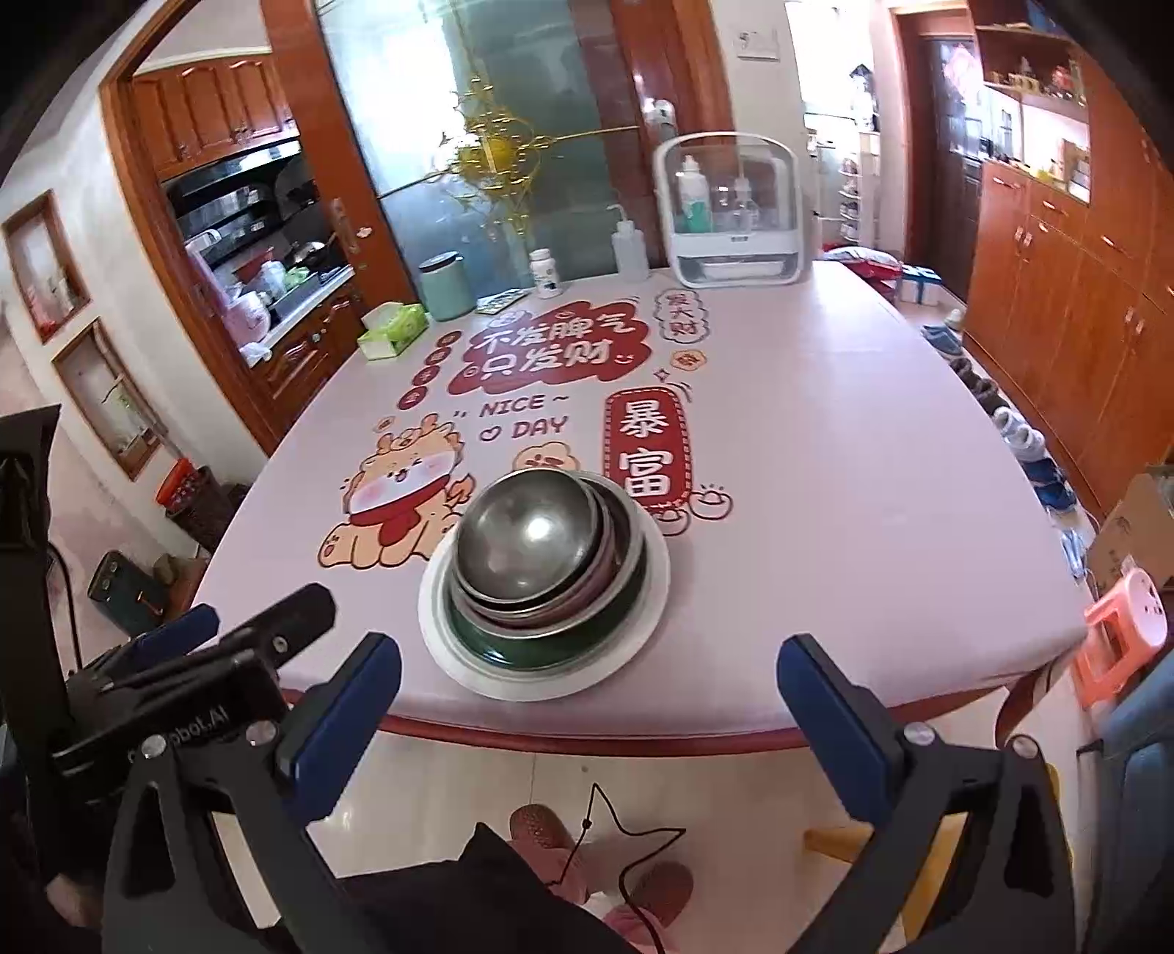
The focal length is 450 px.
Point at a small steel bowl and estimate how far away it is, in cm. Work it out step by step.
Pixel: (527, 534)
Edges: (464, 590), (586, 486)
Size in pixels = sqrt((586 - 464)^2 + (590 - 486)^2) = 160 px
Physical size ≈ 11.3 cm
Depth = focal length * physical size / size in pixels = 450 * 11.3 / 160 = 31.8 cm
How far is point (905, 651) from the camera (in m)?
0.280
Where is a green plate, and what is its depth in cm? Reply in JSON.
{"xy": [552, 650], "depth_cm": 29.0}
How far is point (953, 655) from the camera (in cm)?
26.1
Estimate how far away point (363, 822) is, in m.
0.878
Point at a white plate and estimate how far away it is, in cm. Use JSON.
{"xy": [475, 674], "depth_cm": 33.1}
